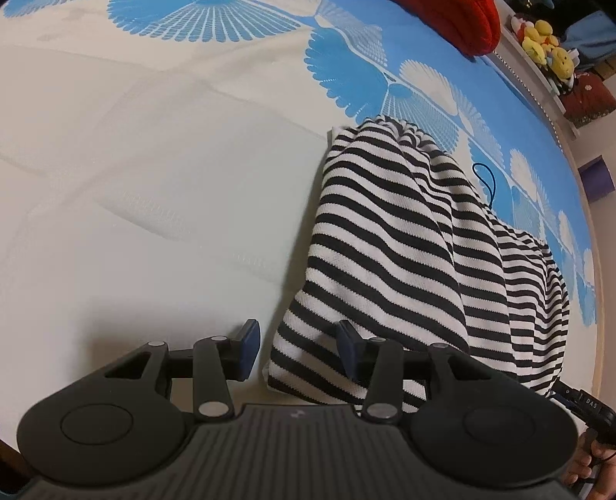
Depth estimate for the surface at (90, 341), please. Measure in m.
It's roughly 0.143 m from the lens.
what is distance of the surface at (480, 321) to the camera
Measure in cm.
19.8 cm.
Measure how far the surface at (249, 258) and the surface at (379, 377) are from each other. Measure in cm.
It comes to 13.8 cm.
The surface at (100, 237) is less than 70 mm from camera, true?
no
